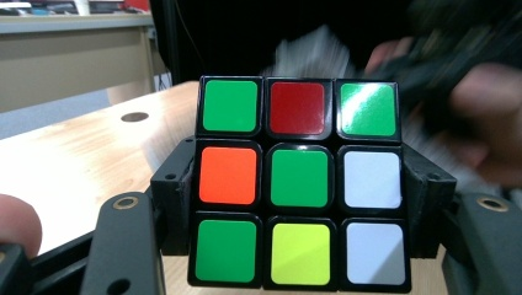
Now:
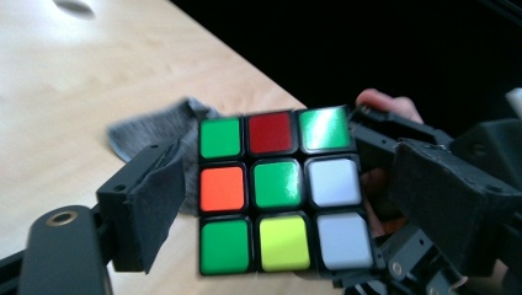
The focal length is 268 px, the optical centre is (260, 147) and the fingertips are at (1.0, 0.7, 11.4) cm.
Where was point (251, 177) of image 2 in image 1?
[268, 165]
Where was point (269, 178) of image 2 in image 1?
[290, 169]
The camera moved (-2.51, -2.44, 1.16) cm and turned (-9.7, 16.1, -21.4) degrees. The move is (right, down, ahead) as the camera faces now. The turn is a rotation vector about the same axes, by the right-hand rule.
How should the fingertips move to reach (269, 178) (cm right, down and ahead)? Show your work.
Match in image 1: (290, 169)
Lens distortion: small
Corrected for the turn = (290, 169) rotated by (9.7, -16.1, 21.4) degrees = (214, 120)
Parallax in y = 120 − 178 = -58 px
Pixels from centre = 120 − 147 = -27 px
Depth = (focal length × move down − pixels from centre × move ahead) / parallax = (268 × (-2.44) − (-27) × 1.16) / (-58) = (-653.92 − (-31.32)) / (-58) = -622.6 / (-58) = 10.7 cm
Right of the camera = (x − centre x) × depth / focal length = (269 − 260) × 10.7 / 268 = 0.4 cm
Down from the camera = (y − centre y) × depth / focal length = (178 − 147) × 10.7 / 268 = 1.2 cm
Offset = (right, down, depth) − fingertips = (0.4, 1.2, 10.7) − (1.0, 0.7, 11.4) = (-0.6, 0.5, -0.7) cm
Between the fingers? yes
